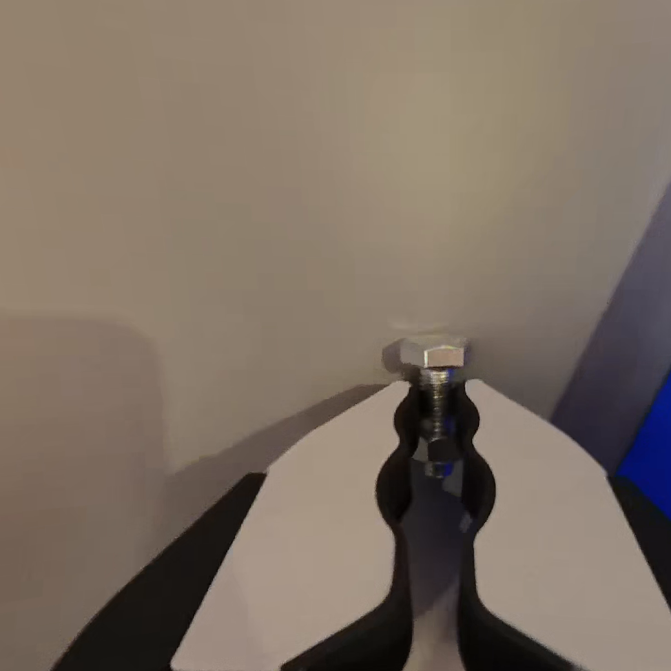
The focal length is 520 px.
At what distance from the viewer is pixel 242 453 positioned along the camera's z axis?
5.66 inches

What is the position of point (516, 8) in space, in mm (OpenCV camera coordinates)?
(47, -79, 137)

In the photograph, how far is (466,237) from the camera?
142 millimetres

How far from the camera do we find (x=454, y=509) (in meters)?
0.151

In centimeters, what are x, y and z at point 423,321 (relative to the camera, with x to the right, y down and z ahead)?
(2.6, -0.3, 14.4)

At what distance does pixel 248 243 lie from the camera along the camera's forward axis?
0.455 feet

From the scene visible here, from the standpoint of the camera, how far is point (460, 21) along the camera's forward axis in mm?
137

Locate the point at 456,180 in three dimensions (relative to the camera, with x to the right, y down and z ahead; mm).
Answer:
(34, -39, 141)

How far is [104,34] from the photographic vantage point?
0.433 ft

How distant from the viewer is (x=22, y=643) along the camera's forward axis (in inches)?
5.66

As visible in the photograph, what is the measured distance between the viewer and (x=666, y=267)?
0.485 feet

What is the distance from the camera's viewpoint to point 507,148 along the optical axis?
0.141 metres
